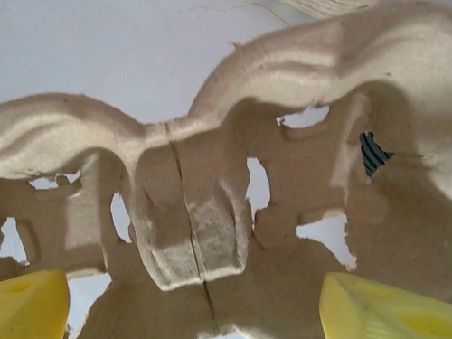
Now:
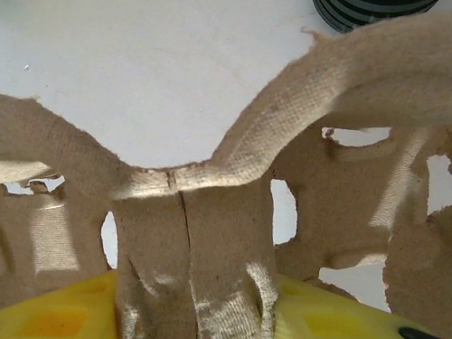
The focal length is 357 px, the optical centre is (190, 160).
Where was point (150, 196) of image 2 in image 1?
moved
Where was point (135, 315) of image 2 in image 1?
moved
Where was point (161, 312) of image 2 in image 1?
moved
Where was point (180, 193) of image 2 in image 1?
moved
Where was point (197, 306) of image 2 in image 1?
moved
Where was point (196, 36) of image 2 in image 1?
hidden
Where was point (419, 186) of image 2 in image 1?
moved
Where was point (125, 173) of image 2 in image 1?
moved
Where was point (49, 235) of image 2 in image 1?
moved
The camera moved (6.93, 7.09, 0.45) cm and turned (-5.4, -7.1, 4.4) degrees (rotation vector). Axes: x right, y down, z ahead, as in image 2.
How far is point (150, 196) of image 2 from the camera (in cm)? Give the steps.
In image 1: it moved, so can't triangulate
Estimated depth: about 7.0 cm
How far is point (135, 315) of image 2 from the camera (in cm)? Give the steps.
In image 1: it moved, so can't triangulate
Estimated depth: about 7.1 cm
